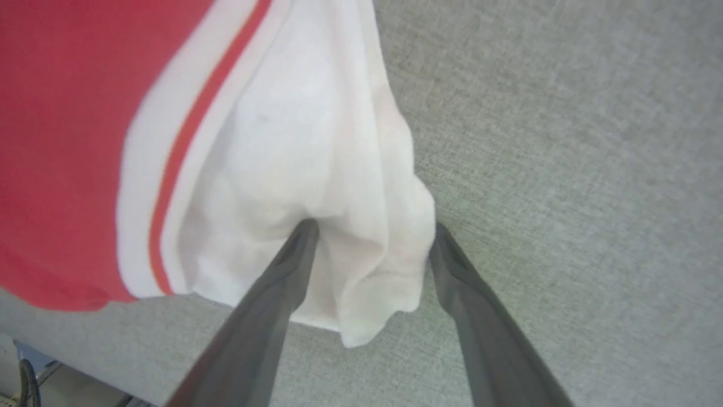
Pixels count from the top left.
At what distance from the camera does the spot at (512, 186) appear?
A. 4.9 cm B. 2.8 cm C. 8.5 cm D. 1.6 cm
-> C.
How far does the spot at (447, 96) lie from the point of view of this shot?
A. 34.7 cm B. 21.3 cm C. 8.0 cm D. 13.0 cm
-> C.
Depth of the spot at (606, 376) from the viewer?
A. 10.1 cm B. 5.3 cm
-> A.
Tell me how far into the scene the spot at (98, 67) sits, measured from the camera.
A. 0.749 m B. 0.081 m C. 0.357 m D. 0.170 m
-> B.
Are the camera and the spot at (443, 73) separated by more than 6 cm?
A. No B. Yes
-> B.
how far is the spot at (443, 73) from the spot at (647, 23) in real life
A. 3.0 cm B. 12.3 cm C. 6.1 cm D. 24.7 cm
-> C.
